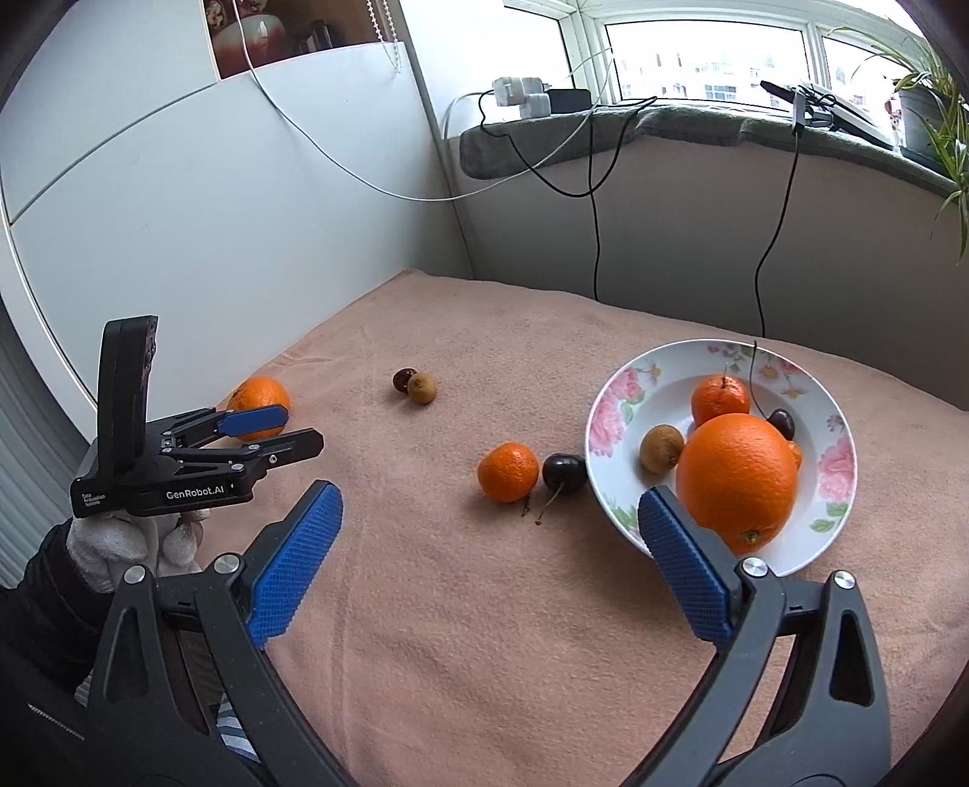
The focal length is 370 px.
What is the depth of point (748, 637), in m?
0.04
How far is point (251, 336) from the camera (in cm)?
40.5
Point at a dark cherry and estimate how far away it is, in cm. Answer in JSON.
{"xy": [401, 378], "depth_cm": 32.9}
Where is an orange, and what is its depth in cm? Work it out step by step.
Pixel: (509, 471)
Endpoints: (484, 491), (534, 454)
Size in the image = √((534 − 484)² + (491 − 454)²) = 62 px
Actual size ≈ 3.6 cm
Depth = focal length × actual size ÷ size in the image = 370 × 3.6 ÷ 62 = 21.5 cm
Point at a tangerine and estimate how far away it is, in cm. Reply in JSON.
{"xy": [718, 395], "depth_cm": 19.8}
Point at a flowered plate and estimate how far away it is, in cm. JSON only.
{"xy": [651, 389], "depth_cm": 23.9}
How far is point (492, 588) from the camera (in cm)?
18.0
